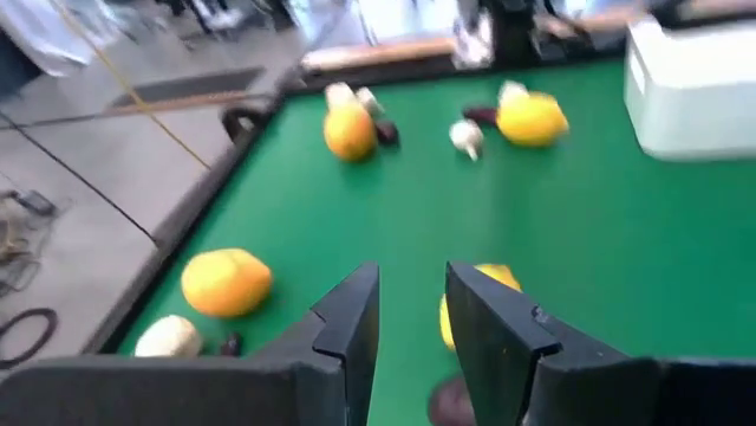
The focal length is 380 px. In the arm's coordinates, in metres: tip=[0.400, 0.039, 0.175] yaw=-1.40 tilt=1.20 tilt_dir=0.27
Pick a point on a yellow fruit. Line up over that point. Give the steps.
Yellow fruit: pixel (227, 278)
Going straight down, the gripper lands: below the picture
Offset right in the picture: about -0.170 m
Offset up in the picture: about 0.131 m
Picture right, in the arm's axes = (cos(yaw), sin(yaw)) = (cos(-1.40), sin(-1.40)) = (0.170, -0.985)
Picture up, in the arm's axes = (-sin(yaw), cos(yaw)) = (0.985, 0.170)
Move = offset right * picture right + offset up * picture up = -0.170 * (0.170, -0.985) + 0.131 * (0.985, 0.170) = (0.100, 0.190) m
Goal = tip + move = (0.400, 0.039) + (0.100, 0.190) = (0.500, 0.229) m
Distance to move = sqrt(0.100^2 + 0.190^2) = 0.215 m
Lined up already (within 0.02 m)? 0.215 >= 0.02, so no
